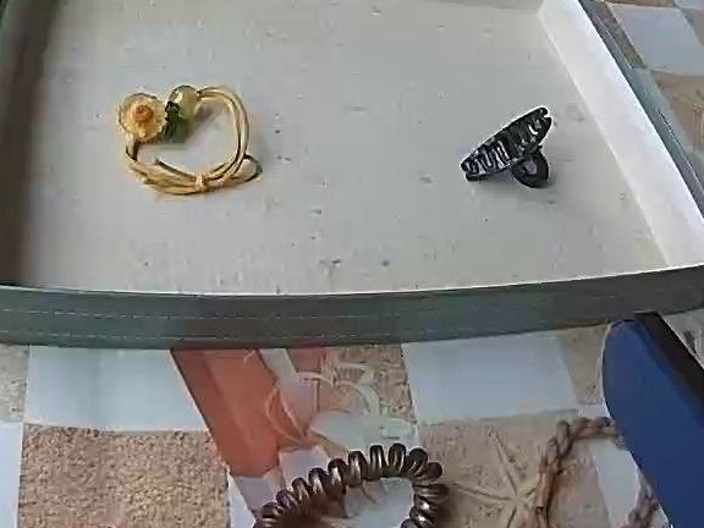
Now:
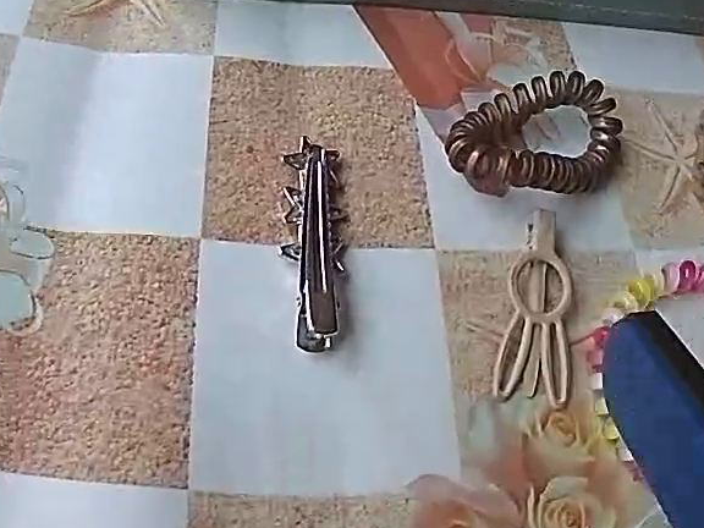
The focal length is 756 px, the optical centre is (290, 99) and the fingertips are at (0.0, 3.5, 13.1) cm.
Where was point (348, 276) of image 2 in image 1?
out of view
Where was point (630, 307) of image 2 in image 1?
out of view
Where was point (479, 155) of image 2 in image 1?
out of view
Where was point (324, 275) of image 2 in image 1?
out of view
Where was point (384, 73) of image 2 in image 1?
[198, 438]
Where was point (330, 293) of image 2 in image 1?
out of view
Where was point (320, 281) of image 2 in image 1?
out of view
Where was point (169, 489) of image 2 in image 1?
out of view
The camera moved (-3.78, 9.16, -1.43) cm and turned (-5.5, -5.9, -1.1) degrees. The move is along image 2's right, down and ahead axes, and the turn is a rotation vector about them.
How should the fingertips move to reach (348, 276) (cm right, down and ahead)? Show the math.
Same point in image 1: out of view, so can't triangulate
Depth ≈ 19.3 cm
Right of the camera = (x - centre x) × depth / focal length = (348 - 290) × 19.3 / 756 = 1.5 cm
Down from the camera = (y - centre y) × depth / focal length = (276 - 99) × 19.3 / 756 = 4.5 cm
Offset = (right, down, depth) - fingertips = (1.5, 4.5, 19.3) - (0.0, 3.5, 13.1) = (1.5, 1.0, 6.2) cm
Would closing now pinch that exact spot? no
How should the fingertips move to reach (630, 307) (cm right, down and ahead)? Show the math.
Same point in image 1: out of view, so can't triangulate
Depth ≈ 18.5 cm
Right of the camera ≈ 9.2 cm
Down from the camera ≈ 5.6 cm
Offset = (right, down, depth) - fingertips = (9.2, 5.6, 18.5) - (0.0, 3.5, 13.1) = (9.2, 2.1, 5.4) cm
Would closing now pinch that exact spot? no
